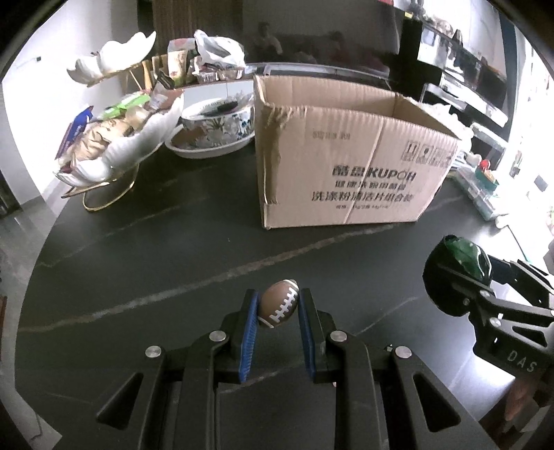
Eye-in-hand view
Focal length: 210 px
Input: in camera coordinates (x right, y down, z forward), what is the position of the small brown toy football? use centimetres.
Output: (0.1, 3.4, 10.6)
